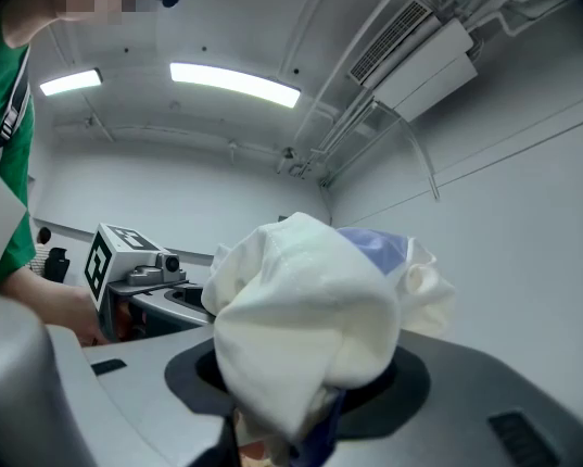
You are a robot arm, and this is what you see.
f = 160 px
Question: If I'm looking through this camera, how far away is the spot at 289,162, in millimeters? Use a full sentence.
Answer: Looking through the camera, the spot at 289,162 is about 2547 mm away.

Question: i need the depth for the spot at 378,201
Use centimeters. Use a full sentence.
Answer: The z-distance from the camera to the spot at 378,201 is 183.2 cm.

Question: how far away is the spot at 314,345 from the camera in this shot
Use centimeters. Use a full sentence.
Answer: From the viewpoint of this photo, the spot at 314,345 is 6.2 cm away.

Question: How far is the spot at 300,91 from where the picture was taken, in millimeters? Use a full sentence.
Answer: The spot at 300,91 appears at a camera distance of 1187 mm.

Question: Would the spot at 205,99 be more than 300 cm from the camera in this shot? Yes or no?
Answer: No.

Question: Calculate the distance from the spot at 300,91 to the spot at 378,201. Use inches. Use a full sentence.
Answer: In the real scene, the spot at 300,91 and the spot at 378,201 are separated by 57.4 in, point to point.

